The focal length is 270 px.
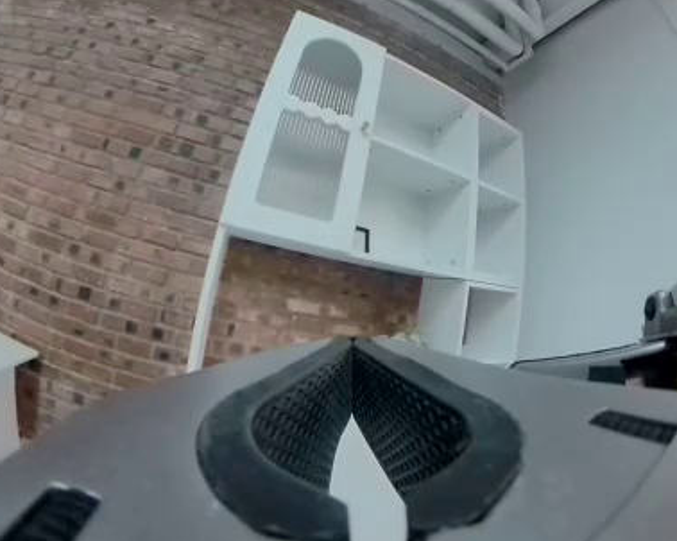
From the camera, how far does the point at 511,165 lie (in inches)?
37.42

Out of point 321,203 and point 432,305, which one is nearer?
point 321,203

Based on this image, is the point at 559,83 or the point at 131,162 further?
the point at 559,83

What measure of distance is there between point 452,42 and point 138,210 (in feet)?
5.870

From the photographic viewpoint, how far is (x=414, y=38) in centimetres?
109.0

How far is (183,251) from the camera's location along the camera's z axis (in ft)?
2.615

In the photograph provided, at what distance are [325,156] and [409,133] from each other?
572 millimetres

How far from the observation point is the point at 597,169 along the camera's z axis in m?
0.867

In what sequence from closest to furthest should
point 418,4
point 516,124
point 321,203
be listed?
1. point 321,203
2. point 418,4
3. point 516,124

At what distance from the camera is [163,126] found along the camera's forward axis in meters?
0.735

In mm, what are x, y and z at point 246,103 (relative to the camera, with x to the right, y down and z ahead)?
(-346, -591, 825)

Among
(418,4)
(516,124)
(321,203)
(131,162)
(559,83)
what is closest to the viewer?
(321,203)

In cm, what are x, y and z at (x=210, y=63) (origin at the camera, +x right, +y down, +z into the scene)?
(-49.7, -74.2, 76.1)

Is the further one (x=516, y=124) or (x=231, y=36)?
(x=516, y=124)

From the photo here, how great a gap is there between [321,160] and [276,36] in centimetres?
76.3

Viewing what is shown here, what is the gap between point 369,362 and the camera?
104mm

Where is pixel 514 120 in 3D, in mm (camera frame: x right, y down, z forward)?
(1083, -856, 1275)

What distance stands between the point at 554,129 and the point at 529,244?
0.637 m

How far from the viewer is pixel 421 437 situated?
0.077 m

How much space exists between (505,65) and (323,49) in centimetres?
128.4

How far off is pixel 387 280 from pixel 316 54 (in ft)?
2.693

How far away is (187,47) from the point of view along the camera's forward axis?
721mm

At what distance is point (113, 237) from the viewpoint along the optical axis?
2.341ft
